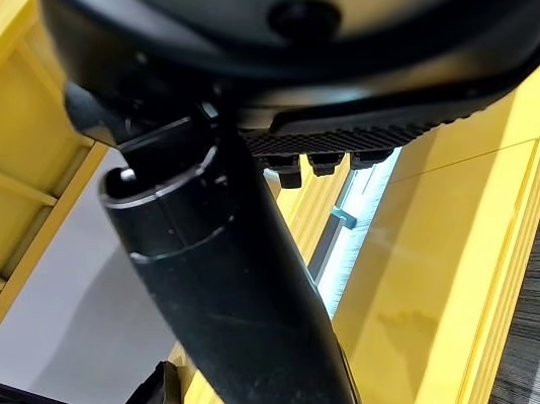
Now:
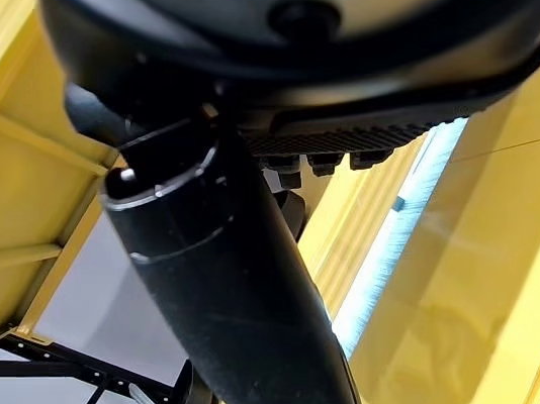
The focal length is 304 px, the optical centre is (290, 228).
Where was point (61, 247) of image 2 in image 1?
[5, 281]
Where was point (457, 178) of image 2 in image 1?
[396, 196]
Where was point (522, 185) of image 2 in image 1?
[446, 201]
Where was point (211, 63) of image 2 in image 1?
on the gripper
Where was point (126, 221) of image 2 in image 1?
on the gripper
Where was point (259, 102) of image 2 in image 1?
on the gripper
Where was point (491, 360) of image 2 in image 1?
[430, 357]
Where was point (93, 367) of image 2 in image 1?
out of view
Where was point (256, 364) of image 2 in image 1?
on the gripper
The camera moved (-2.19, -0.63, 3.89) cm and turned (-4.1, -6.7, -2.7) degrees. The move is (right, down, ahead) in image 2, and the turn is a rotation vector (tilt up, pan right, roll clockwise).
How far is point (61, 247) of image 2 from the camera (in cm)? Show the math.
In image 1: (5, 281)
Lens distortion: small
Corrected for the turn = (5, 281) rotated by (4.1, 6.7, 2.7) degrees = (66, 244)
Shift in x = 66 − 61 = 5 px, too small to triangulate
Depth by eye ≈ 65.7 cm
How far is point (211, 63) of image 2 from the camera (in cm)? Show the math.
In image 1: it moves with the camera, so can't triangulate
Depth by eye ≈ 5.0 cm
